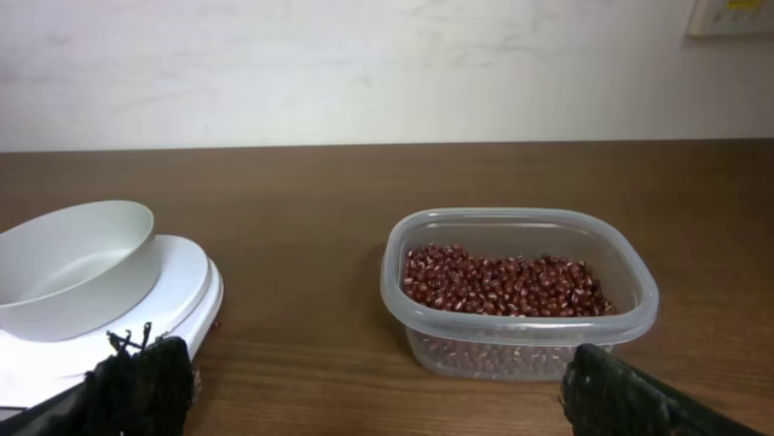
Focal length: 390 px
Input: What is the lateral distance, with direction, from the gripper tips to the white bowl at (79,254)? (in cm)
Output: left 25.5
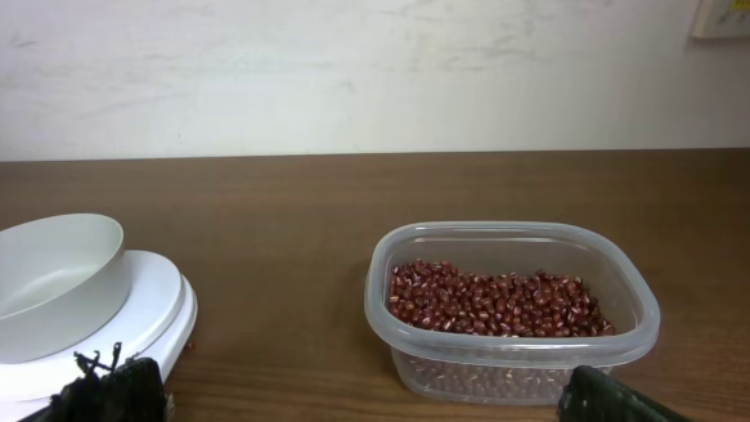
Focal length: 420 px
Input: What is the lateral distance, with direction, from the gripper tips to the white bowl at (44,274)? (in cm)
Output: left 25.5
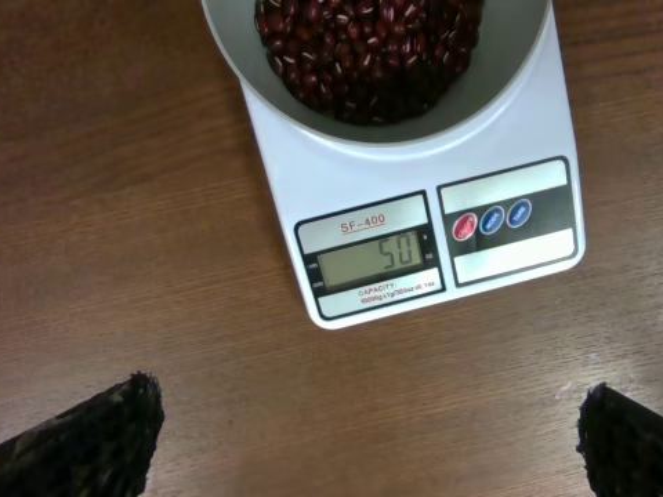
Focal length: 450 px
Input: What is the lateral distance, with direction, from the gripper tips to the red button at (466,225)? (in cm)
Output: right 4.5
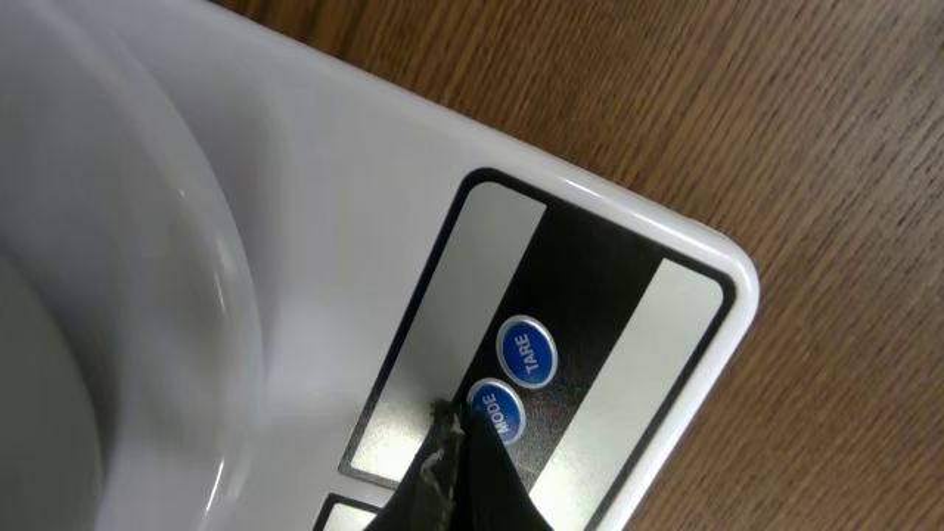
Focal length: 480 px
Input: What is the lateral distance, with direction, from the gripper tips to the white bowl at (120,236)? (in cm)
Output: left 5.5
